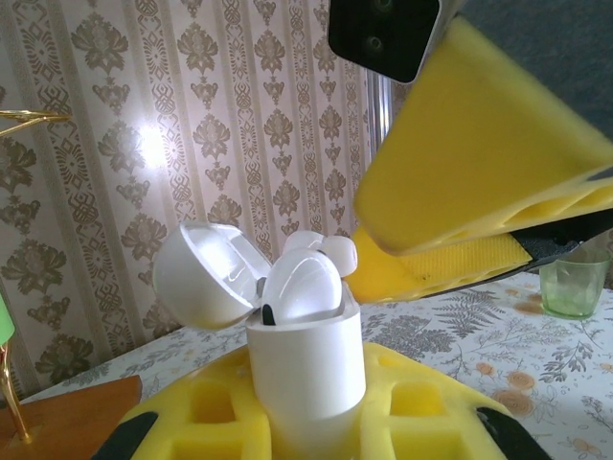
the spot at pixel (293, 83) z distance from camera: 28 inches
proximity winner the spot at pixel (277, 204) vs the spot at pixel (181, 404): the spot at pixel (181, 404)
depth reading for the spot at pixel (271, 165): 28 inches
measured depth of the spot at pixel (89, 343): 21 inches
